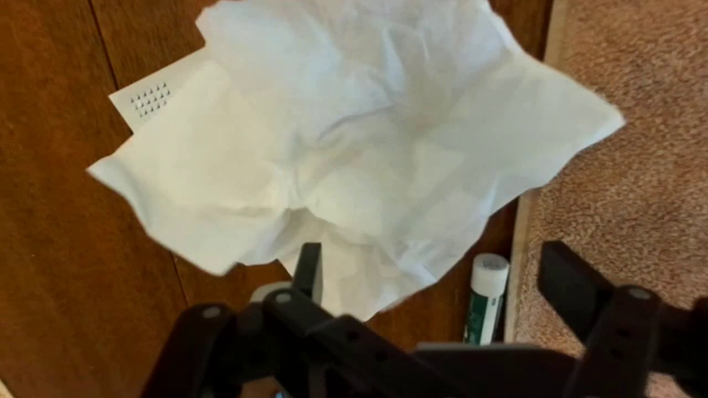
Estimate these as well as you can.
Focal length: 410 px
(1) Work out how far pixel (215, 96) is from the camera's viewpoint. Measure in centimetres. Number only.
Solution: 19.3
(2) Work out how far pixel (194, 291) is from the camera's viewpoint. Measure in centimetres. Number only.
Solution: 24.9
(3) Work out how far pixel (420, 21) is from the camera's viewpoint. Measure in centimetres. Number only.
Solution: 17.1
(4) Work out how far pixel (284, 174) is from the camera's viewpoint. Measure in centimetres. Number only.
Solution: 20.0
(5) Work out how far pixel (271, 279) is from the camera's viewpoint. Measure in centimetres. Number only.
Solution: 24.2
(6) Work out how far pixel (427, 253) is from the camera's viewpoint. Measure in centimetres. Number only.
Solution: 20.6
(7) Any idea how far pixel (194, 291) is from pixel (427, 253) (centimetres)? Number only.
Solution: 14.5
